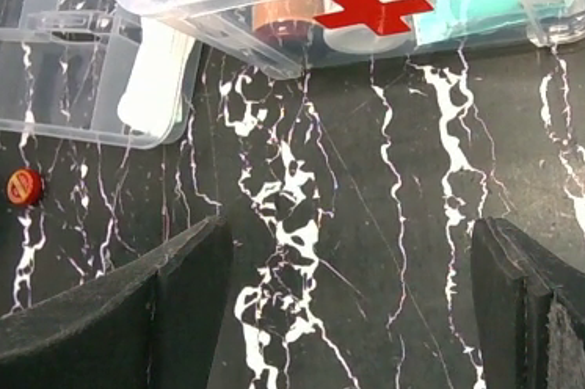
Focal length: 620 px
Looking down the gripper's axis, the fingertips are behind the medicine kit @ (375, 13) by 16cm.
